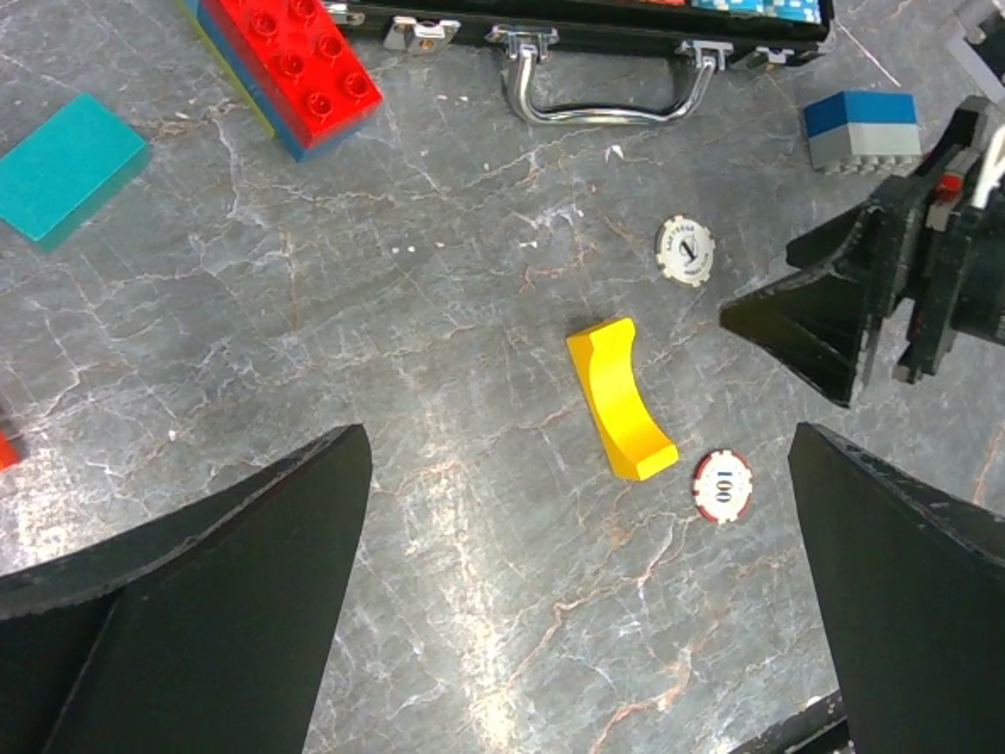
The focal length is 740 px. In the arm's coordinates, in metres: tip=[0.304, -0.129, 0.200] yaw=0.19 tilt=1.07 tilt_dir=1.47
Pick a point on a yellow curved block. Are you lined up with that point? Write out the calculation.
Yellow curved block: at (639, 447)
Going straight down, the gripper lands at: (375, 436)
Error right in the picture ≈ 0.123 m
Error up in the picture ≈ -0.006 m
Picture right, in the arm's axes = (cos(yaw), sin(yaw)) = (cos(0.19), sin(0.19)) = (0.982, 0.189)
Picture up, in the arm's axes = (-sin(yaw), cos(yaw)) = (-0.189, 0.982)
Move = error right * picture right + error up * picture up = 0.123 * (0.982, 0.189) + (-0.006) * (-0.189, 0.982) = (0.122, 0.017) m
Target = tip + move = (0.304, -0.129) + (0.122, 0.017) = (0.426, -0.112) m
Length of the move = sqrt(0.122^2 + 0.017^2) = 0.123 m
Lined up (within 0.02 m)? 0.123 >= 0.02, so no
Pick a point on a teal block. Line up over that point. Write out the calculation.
Teal block: at (60, 175)
Going straight down, the gripper lands at: (375, 436)
Error right in the picture ≈ -0.115 m
Error up in the picture ≈ 0.087 m
Picture right, in the arm's axes = (cos(yaw), sin(yaw)) = (cos(0.19), sin(0.19)) = (0.982, 0.189)
Picture up, in the arm's axes = (-sin(yaw), cos(yaw)) = (-0.189, 0.982)
Move = error right * picture right + error up * picture up = -0.115 * (0.982, 0.189) + 0.087 * (-0.189, 0.982) = (-0.129, 0.064) m
Target = tip + move = (0.304, -0.129) + (-0.129, 0.064) = (0.175, -0.065) m
Length of the move = sqrt((-0.129)^2 + 0.064^2) = 0.144 m
Lined up before moving (within 0.02 m)? 0.144 >= 0.02, so no
